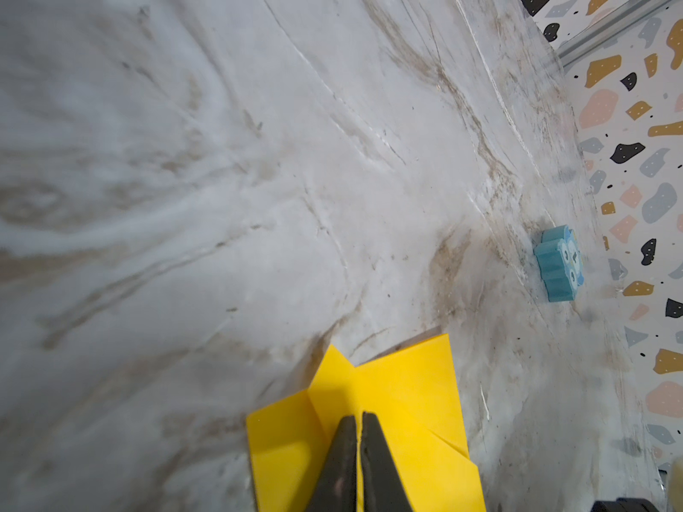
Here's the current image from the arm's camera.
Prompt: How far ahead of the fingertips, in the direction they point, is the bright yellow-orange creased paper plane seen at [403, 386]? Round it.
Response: Approximately 2 cm.

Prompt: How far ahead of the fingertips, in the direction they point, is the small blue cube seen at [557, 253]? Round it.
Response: Approximately 16 cm.

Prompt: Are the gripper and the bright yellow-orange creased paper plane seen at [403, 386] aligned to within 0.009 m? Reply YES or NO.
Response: NO

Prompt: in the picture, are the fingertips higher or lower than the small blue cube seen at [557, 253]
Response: In the picture, the fingertips appear lower than the small blue cube seen at [557, 253].

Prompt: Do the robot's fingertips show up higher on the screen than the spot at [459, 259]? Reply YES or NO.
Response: NO.

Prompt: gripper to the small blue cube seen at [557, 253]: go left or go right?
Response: Going by the photo, right.

